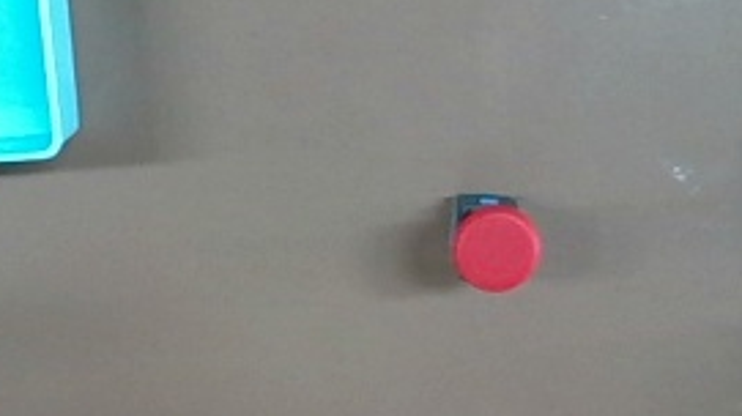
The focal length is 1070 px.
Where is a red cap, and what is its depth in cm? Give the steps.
Location: (499, 247)
Endpoints: (453, 249), (540, 249)
Span in the image = 540 - 453 = 87 px
True span ≈ 3.8 cm
Distance = focal length · true span / span in the image = 1070 · 3.8 / 87 = 46.7 cm
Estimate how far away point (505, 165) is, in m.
0.536
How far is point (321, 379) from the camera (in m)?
0.555
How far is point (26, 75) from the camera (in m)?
0.537
